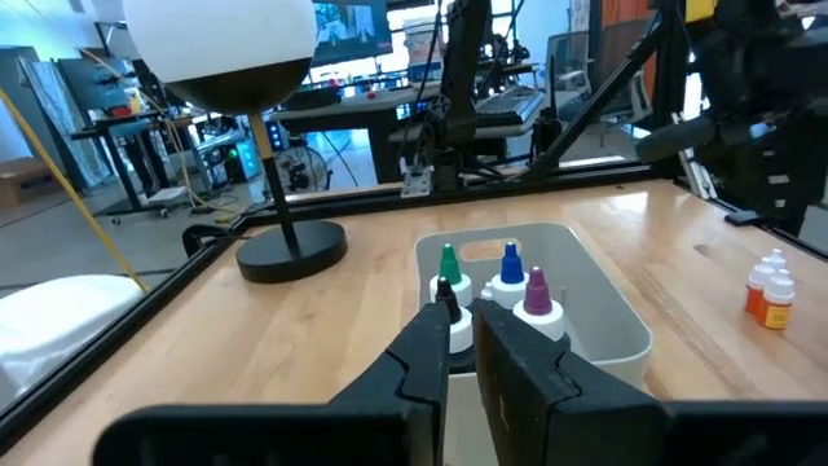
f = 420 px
Prompt: does the tool need to go right to center on the bottle located at (778, 297)
Response: Yes.

Prompt: How much reach is still needed along the approach axis to get level with the bottle located at (778, 297)?
Response: 20.0 cm.

